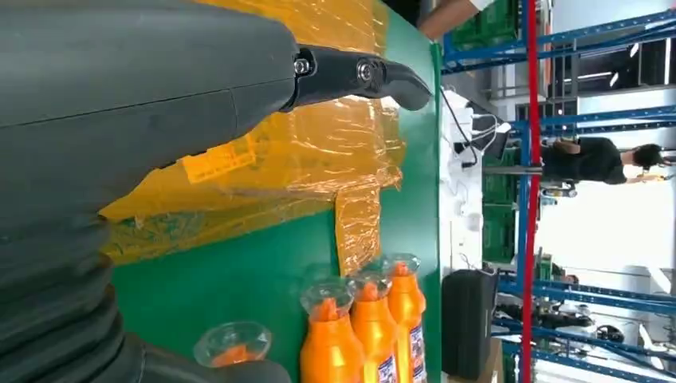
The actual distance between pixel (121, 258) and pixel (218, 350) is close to 11 centimetres.
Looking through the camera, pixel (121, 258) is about 23 centimetres away.
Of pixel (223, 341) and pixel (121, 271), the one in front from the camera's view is pixel (121, 271).
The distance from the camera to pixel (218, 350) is 28 centimetres.
